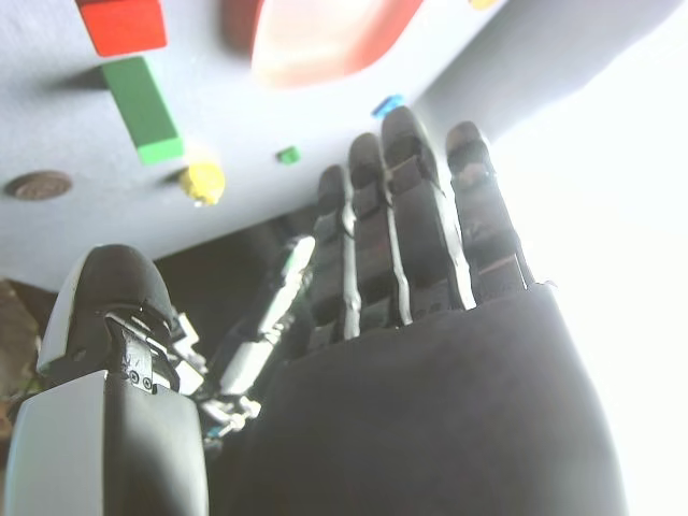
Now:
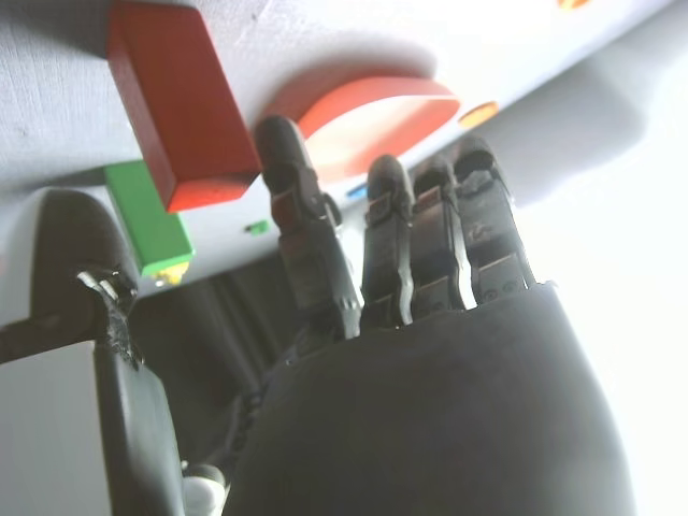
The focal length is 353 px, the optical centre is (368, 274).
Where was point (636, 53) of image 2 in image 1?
out of view
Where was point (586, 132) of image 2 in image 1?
out of view
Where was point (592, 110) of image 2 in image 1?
out of view
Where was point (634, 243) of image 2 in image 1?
out of view
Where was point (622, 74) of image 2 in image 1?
out of view
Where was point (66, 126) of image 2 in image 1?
[48, 17]
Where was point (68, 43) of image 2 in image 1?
out of view
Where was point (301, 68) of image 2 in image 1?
out of view
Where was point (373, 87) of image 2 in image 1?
out of view
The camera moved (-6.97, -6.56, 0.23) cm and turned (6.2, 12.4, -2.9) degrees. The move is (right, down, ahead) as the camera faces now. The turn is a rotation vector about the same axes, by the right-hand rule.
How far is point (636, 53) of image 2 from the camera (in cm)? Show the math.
In image 1: out of view, so can't triangulate
Depth by eye ≈ 38.3 cm
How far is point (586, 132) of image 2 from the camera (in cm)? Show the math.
In image 1: out of view, so can't triangulate
Depth by eye ≈ 44.3 cm
